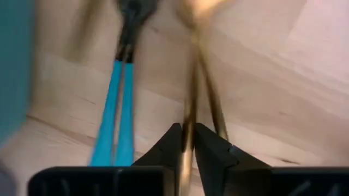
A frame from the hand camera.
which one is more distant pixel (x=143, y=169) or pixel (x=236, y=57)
pixel (x=236, y=57)
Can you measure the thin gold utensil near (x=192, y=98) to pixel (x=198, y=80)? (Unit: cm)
1.1 cm
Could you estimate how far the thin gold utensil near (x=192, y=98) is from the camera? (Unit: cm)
10.7 cm
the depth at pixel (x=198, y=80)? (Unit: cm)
10.4 cm
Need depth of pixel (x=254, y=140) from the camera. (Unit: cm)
11.3 cm
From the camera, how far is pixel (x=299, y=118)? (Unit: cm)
10.7 cm
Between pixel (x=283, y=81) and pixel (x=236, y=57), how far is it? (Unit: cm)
3.1 cm
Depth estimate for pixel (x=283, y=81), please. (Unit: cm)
10.1 cm
